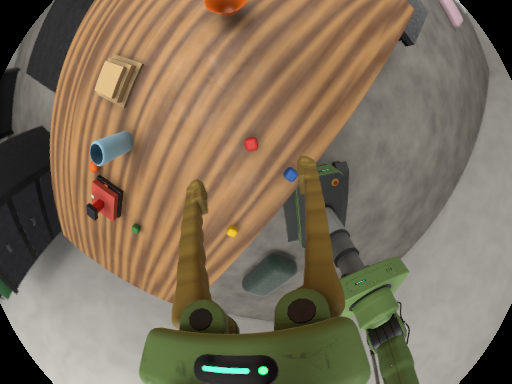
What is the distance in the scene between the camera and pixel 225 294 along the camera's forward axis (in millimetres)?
1958

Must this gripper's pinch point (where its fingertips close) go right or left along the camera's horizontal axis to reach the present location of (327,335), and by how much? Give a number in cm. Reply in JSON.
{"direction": "right", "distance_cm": 2.1}

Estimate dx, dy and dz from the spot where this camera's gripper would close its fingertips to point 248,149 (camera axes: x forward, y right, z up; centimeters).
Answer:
(13.9, -0.8, 6.6)

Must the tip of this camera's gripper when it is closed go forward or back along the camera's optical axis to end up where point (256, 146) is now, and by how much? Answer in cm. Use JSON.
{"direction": "forward", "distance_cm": 13.7}

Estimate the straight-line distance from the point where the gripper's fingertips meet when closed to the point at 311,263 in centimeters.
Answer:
12.3

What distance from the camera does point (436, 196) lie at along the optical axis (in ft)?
4.572

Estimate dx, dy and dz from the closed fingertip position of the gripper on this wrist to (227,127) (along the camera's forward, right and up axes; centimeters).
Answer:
(14.0, -5.1, 11.3)

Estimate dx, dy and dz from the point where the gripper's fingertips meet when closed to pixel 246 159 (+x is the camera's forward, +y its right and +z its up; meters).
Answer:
(0.173, -0.014, 0.053)

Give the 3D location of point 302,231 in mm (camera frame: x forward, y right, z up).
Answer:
(1136, 329, -279)

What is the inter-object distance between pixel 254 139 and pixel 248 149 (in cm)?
2.2

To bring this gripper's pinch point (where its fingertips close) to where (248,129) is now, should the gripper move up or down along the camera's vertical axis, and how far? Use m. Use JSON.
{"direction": "up", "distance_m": 0.109}

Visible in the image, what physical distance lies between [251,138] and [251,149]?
0.021 meters

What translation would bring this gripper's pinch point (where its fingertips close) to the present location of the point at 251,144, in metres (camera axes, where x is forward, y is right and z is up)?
(0.133, -0.003, 0.074)

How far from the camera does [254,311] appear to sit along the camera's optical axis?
7.471ft

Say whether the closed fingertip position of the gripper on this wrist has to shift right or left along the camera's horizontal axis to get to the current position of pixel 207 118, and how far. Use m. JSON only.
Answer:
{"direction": "left", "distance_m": 0.090}

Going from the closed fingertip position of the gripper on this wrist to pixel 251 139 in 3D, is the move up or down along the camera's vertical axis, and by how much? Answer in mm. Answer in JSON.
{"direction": "up", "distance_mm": 84}

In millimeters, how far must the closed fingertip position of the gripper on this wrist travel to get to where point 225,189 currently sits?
214

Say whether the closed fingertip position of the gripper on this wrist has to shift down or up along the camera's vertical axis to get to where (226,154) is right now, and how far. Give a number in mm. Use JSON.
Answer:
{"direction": "up", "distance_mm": 63}

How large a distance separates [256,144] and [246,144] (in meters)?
0.019

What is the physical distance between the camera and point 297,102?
293mm
